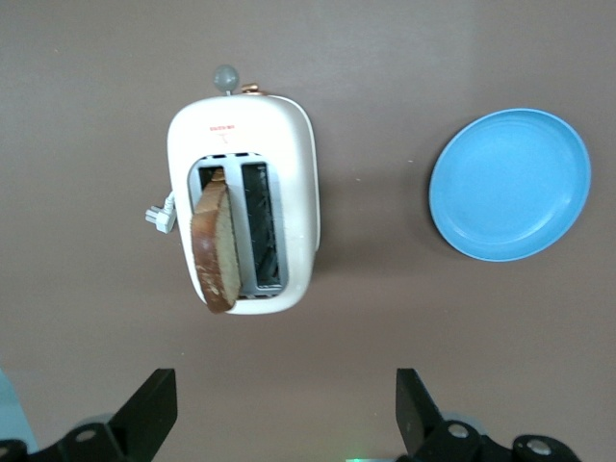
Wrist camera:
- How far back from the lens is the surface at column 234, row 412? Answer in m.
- 0.648 m or so.
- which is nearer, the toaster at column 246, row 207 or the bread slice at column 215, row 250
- The bread slice, I think.
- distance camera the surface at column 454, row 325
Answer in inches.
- About 22.3 in.
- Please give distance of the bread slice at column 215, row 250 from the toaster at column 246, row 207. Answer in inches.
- approx 3.1 in
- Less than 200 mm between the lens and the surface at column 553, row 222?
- Nope.
